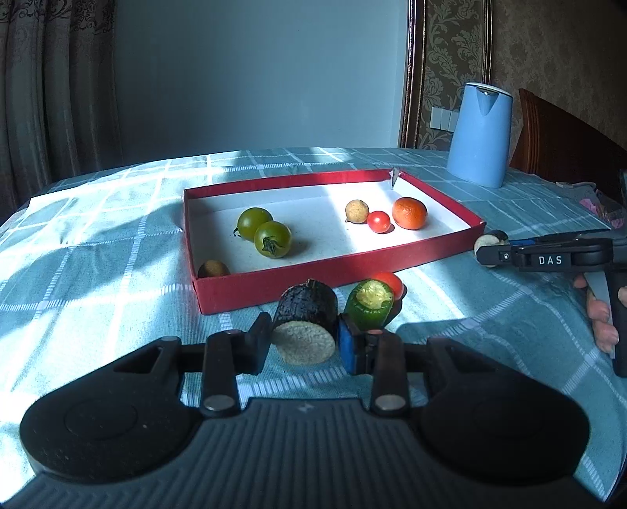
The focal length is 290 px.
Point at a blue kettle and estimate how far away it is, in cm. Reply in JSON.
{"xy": [480, 143], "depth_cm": 52.9}
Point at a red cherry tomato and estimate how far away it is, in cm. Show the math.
Location: (379, 221)
Edge pixels: (366, 222), (390, 222)
Span in pixels = 390 - 366 = 24 px
Actual span ~ 2.7 cm
Depth = focal length * actual span / span in pixels = 290 * 2.7 / 24 = 32.6 cm
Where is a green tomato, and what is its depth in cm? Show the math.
Location: (273, 237)
Edge pixels: (254, 235), (291, 243)
Span in pixels = sqrt((291 - 254)**2 + (243 - 235)**2) = 38 px
Actual span ~ 3.3 cm
Depth = focal length * actual span / span in pixels = 290 * 3.3 / 38 = 25.2 cm
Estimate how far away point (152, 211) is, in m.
0.346
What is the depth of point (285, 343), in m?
0.130
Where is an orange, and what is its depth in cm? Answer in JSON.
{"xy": [408, 211], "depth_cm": 32.4}
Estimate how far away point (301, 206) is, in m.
0.371
